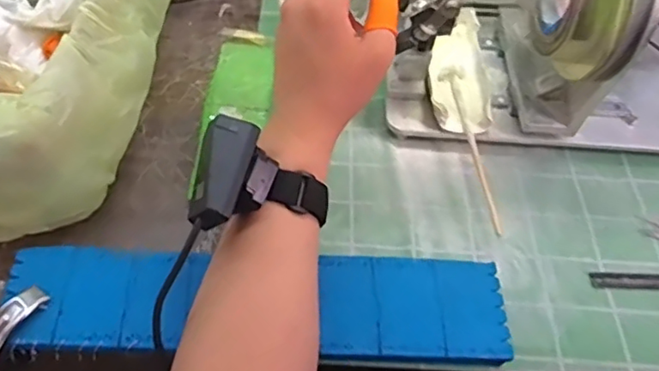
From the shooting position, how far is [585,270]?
1.562 ft

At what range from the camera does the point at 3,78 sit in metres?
0.465

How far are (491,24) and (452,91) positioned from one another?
9.1 cm

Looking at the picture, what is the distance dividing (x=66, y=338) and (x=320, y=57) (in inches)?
9.96

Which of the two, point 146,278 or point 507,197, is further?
point 507,197

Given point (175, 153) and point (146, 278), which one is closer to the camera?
point (146, 278)

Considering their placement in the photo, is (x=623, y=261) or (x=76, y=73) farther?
(x=623, y=261)

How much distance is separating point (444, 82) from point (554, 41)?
120mm

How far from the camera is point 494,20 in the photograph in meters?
0.560

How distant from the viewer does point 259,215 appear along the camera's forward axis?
1.202 feet

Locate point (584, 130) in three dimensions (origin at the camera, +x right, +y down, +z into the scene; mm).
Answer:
(219, -51, 530)

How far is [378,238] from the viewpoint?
0.468 m

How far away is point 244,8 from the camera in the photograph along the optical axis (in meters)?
0.604

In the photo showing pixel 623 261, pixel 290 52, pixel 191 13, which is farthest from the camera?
pixel 191 13

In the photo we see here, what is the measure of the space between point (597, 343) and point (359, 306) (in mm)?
170

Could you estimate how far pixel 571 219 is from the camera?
0.498 meters

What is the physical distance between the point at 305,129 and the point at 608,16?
0.686 feet

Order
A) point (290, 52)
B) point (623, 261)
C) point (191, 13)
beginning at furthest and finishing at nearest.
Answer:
point (191, 13), point (623, 261), point (290, 52)

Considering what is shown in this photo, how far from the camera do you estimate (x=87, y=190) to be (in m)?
0.436

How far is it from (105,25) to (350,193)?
24.7 cm

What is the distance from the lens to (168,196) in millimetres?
476

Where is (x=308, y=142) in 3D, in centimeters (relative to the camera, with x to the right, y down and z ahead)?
(-1.6, -3.0, 39.9)

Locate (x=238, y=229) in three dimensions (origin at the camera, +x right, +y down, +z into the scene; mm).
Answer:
(-59, 26, 366)
